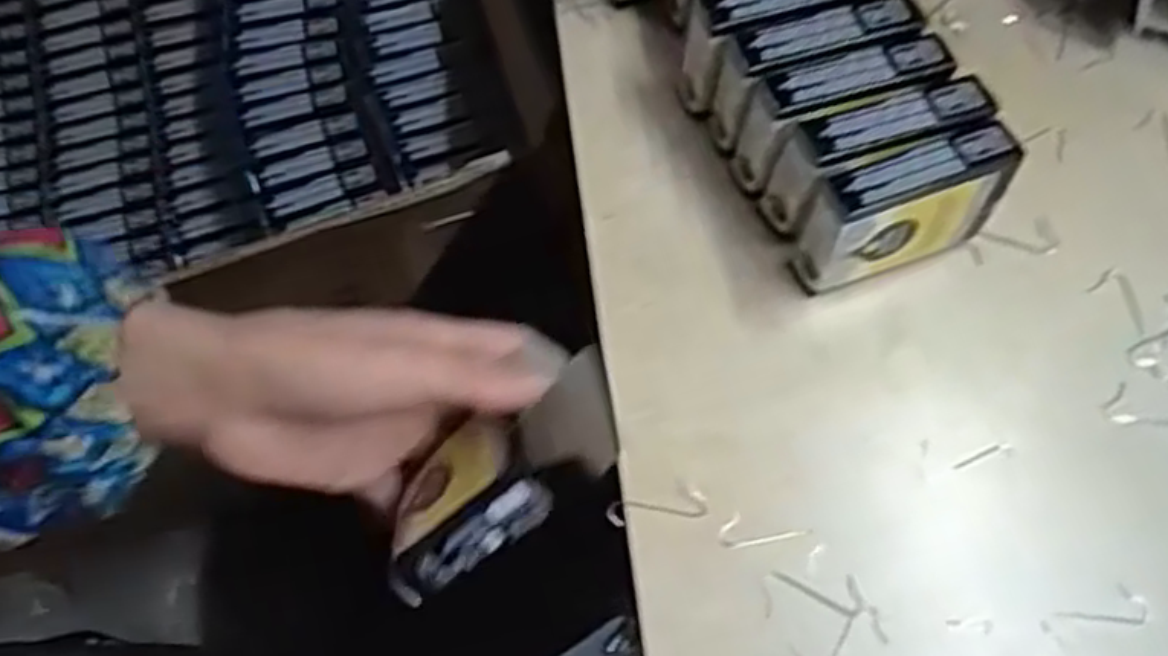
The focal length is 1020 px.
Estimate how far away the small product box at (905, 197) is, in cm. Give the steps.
Edges: (791, 253), (1019, 164)
Actual size: about 9.4 cm
Apparent size = sqrt((1019 - 791)^2 + (253 - 164)^2) = 245 px
Distance from the camera = focal length * actual size / apparent size = 1020 * 9.4 / 245 = 39.1 cm
